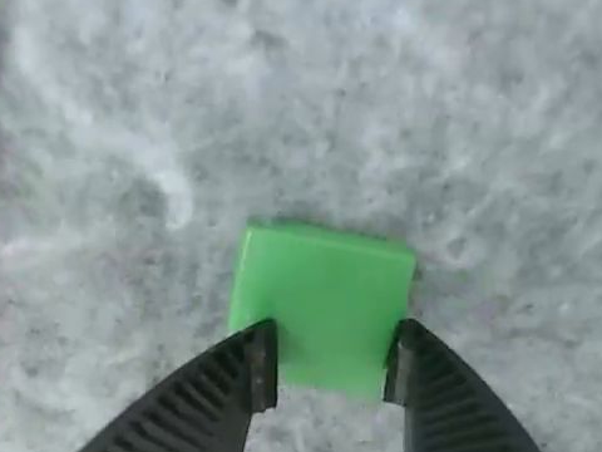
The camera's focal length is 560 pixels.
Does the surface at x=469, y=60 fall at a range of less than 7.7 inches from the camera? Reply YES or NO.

YES.

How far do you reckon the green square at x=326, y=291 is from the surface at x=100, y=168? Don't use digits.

Two inches.

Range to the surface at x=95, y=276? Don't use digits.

Five inches.

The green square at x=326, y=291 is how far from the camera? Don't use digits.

Five inches.

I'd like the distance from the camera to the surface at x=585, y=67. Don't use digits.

Four inches.

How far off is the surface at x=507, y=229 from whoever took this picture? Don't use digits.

Five inches.

